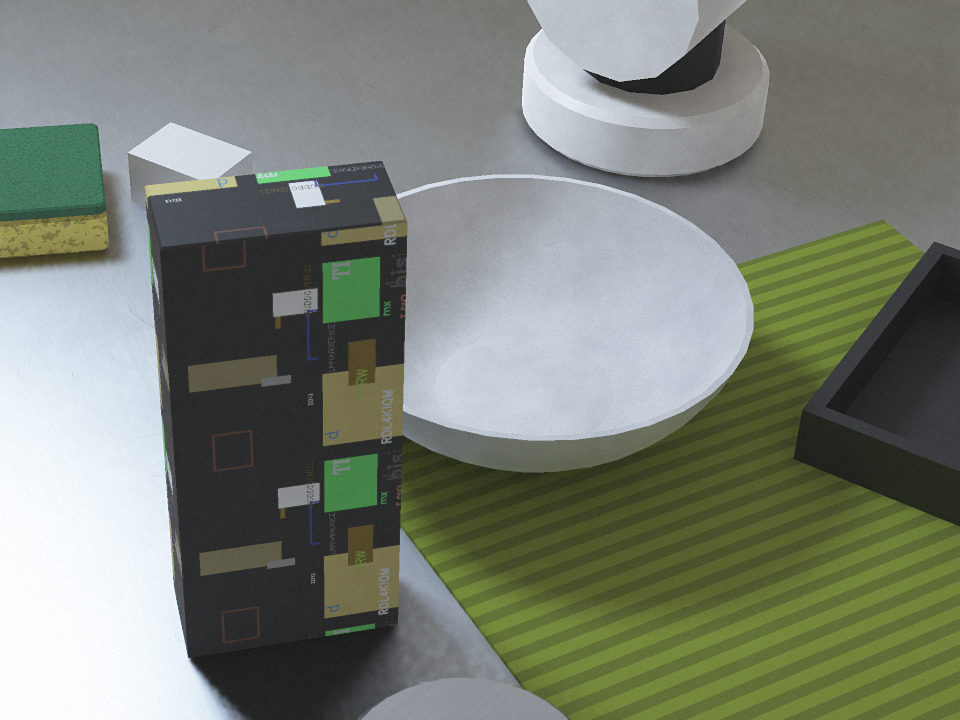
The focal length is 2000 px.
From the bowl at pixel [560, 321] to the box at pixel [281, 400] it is 25.0cm.
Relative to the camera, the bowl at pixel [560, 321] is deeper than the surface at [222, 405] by 23.0cm.
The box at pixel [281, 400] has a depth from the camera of 67.7cm.
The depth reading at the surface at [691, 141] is 100.1cm.
